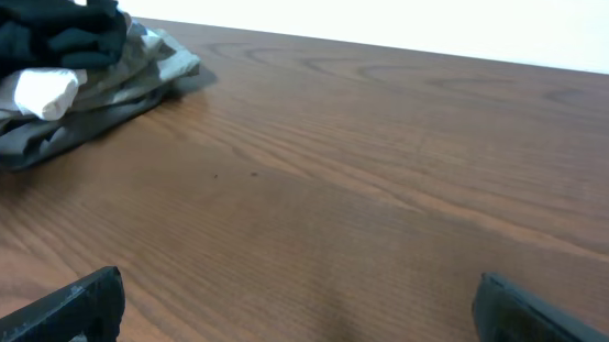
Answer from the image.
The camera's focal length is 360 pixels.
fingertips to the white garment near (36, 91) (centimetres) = 39
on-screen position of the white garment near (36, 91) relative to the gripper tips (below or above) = above
